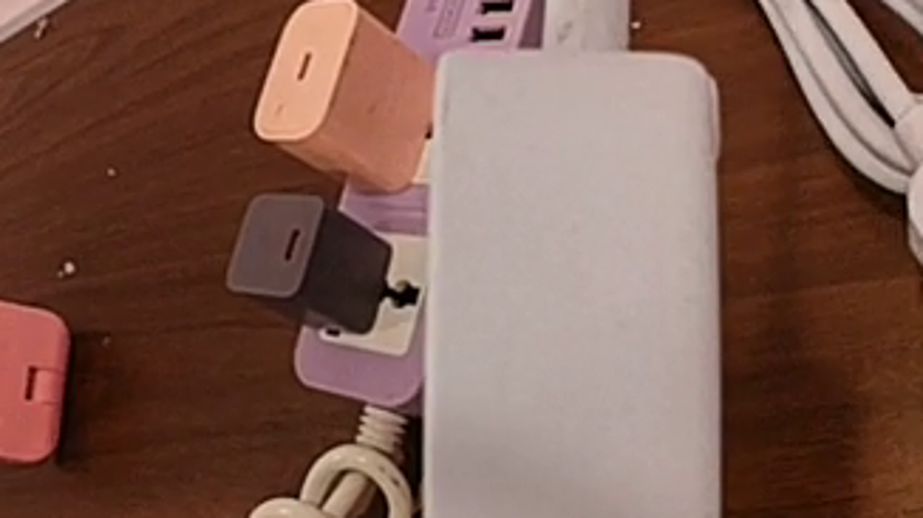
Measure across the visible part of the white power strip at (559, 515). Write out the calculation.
Real size: about 2.6 cm
Edge pixels: (426, 515), (720, 515)
Size in the image = 720 - 426 = 294 px
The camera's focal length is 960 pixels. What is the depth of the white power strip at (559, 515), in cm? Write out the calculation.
Depth = focal length * real size / size in the image = 960 * 2.6 / 294 = 8.5 cm
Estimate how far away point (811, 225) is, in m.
0.246
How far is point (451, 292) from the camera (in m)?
0.087
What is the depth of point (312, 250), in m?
0.240
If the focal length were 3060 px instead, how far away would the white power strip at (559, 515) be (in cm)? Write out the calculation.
Depth = focal length * real size / size in the image = 3060 * 2.6 / 294 = 27.1 cm
